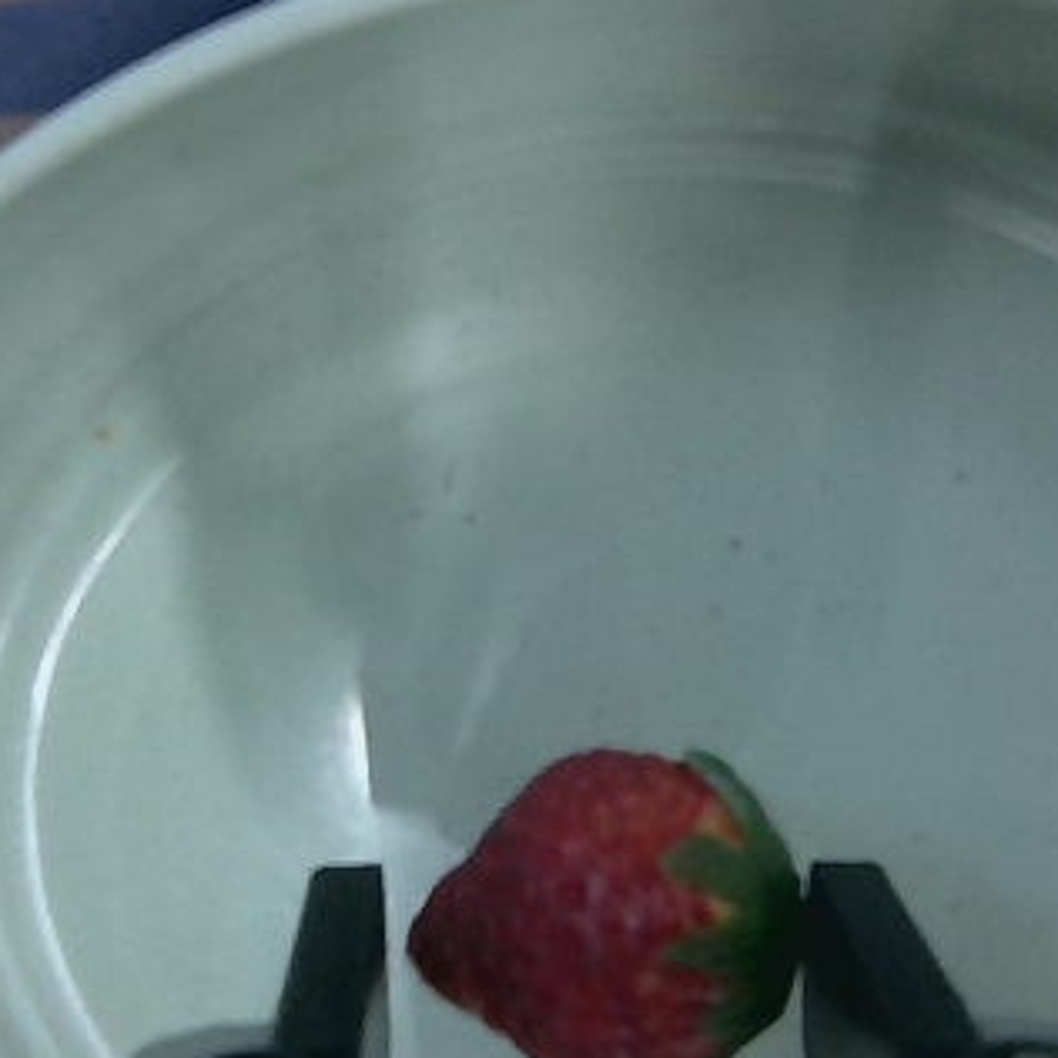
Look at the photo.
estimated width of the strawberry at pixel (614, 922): 3.0 centimeters
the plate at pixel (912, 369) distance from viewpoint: 14.0 centimeters
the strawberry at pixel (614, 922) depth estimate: 13.8 centimeters
